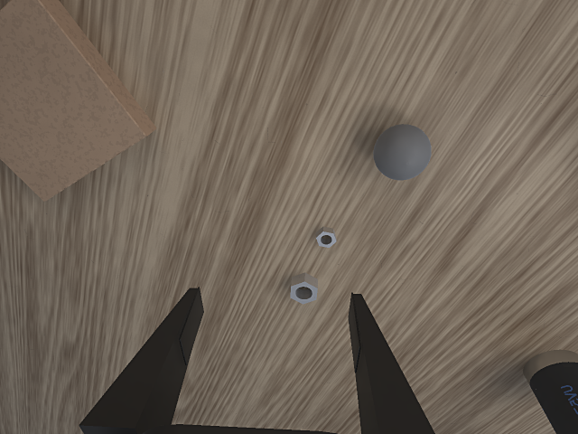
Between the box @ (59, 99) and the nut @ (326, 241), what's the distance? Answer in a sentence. It's about 23 cm.
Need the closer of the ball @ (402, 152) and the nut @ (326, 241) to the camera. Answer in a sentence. The nearer one is the ball.
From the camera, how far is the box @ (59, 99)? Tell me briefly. 25 cm, roughly.
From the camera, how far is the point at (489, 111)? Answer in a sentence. I'd say 25 cm.
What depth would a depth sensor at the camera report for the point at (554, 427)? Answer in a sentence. The point at (554, 427) sits about 34 cm away.
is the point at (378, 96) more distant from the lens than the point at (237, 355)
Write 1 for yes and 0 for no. 0
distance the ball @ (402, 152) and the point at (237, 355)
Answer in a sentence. The distance is about 31 cm.
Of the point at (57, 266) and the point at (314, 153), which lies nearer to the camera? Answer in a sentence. Pretty sure it's the point at (314, 153).
